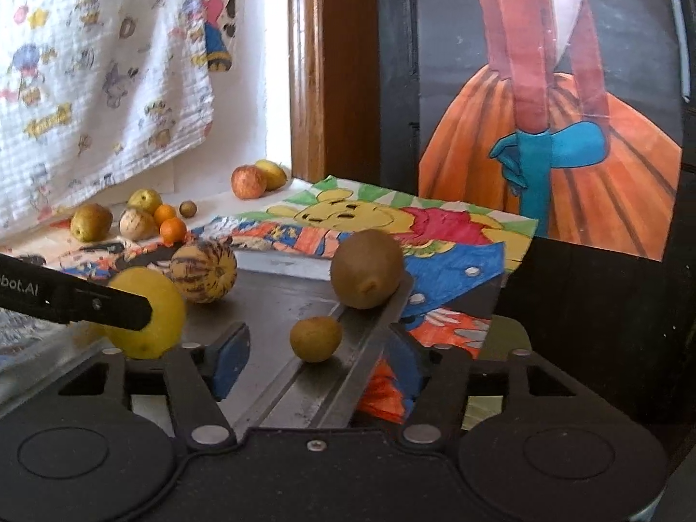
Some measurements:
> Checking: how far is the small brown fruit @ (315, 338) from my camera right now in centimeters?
approx. 19 centimetres
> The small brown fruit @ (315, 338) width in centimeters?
approx. 3 centimetres
